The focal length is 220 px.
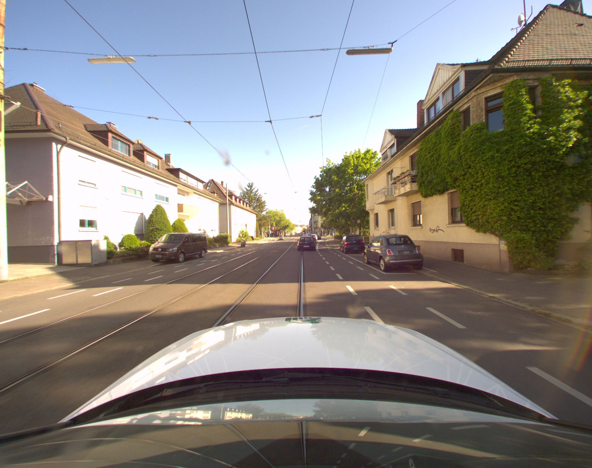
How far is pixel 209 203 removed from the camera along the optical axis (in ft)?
105

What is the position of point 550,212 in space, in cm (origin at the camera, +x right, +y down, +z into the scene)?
(872, -68, 773)

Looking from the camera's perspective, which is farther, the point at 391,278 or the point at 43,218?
the point at 43,218

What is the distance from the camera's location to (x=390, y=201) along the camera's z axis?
57.9ft

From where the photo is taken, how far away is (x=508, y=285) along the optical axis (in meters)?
6.28

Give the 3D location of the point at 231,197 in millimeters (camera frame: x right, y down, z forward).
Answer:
(-14164, -7289, 45867)

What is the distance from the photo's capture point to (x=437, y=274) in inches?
322

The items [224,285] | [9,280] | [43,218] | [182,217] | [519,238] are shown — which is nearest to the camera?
[224,285]

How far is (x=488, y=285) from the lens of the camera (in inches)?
250

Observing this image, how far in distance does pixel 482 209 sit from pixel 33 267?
836 inches

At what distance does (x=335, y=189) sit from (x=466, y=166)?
19.0 m

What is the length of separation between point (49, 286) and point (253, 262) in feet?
26.0

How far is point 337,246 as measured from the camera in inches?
1054

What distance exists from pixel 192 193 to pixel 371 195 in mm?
20810

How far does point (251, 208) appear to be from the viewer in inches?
2648

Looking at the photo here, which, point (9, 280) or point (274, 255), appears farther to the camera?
point (274, 255)

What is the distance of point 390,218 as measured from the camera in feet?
58.6

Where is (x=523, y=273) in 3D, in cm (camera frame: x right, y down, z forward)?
(742, 135, 736)

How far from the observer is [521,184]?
25.1 ft

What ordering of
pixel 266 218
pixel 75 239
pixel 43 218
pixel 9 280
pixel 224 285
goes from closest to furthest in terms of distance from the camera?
pixel 224 285
pixel 9 280
pixel 43 218
pixel 75 239
pixel 266 218

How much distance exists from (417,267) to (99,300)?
10.6 meters

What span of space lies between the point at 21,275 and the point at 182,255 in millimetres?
6636

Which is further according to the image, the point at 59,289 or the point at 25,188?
the point at 25,188
